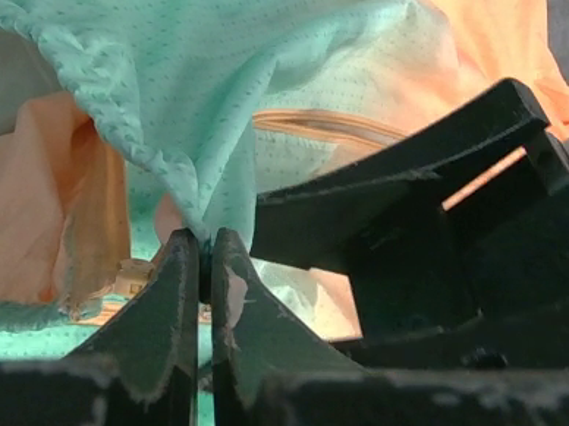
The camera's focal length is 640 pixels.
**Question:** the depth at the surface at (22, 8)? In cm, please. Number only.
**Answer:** 22

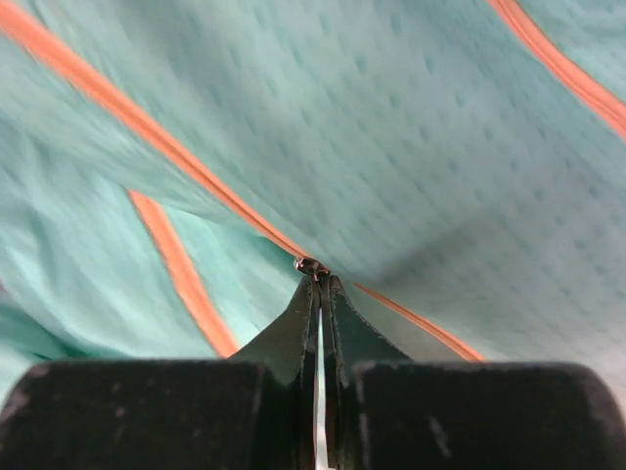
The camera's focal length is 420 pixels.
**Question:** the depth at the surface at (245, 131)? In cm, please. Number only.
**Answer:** 18

